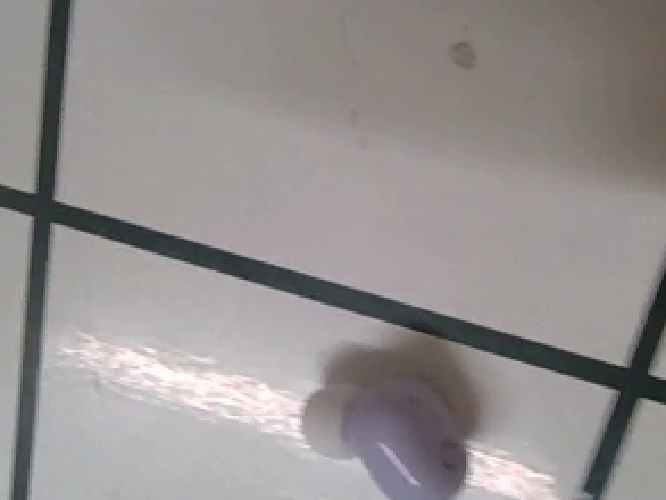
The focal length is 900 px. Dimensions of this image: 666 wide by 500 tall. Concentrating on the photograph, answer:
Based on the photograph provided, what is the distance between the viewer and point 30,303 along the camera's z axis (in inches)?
6.26

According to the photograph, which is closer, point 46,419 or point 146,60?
point 146,60

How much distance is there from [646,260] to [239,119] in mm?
64

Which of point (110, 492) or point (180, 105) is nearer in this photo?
point (180, 105)

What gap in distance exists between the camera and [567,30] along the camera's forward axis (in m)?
0.12

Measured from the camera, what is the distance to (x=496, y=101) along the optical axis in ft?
0.42

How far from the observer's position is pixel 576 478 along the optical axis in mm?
144

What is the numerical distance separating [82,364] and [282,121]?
0.196 feet

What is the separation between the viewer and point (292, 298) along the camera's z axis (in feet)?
0.48

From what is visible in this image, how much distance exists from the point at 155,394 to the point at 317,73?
0.212ft

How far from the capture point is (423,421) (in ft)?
0.44

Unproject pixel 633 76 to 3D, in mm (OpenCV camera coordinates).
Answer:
(41, -24, 122)

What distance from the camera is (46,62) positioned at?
5.63 inches

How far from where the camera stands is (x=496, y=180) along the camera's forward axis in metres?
0.13

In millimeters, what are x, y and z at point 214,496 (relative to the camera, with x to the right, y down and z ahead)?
(-21, 45, 163)

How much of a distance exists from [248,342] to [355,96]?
0.05 meters

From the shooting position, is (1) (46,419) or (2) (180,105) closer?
(2) (180,105)

